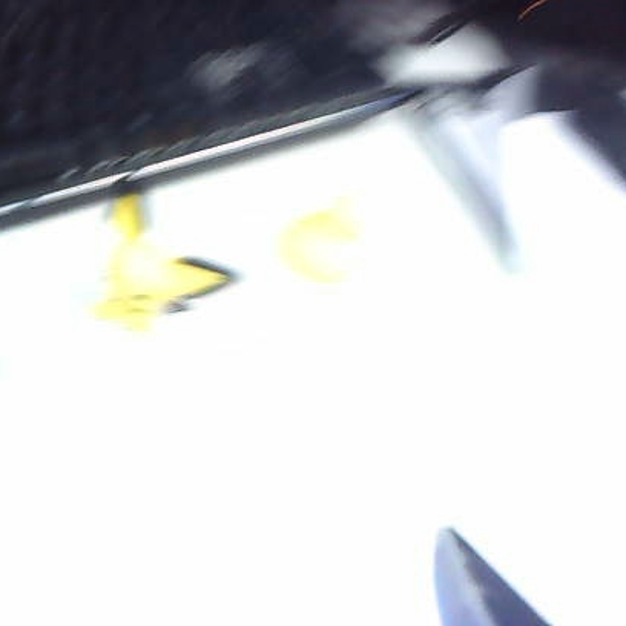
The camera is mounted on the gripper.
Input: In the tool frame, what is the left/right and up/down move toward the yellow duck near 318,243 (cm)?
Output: right: 5.5, then down: 10.0
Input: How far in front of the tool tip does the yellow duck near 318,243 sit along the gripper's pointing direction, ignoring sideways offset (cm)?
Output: 27.9
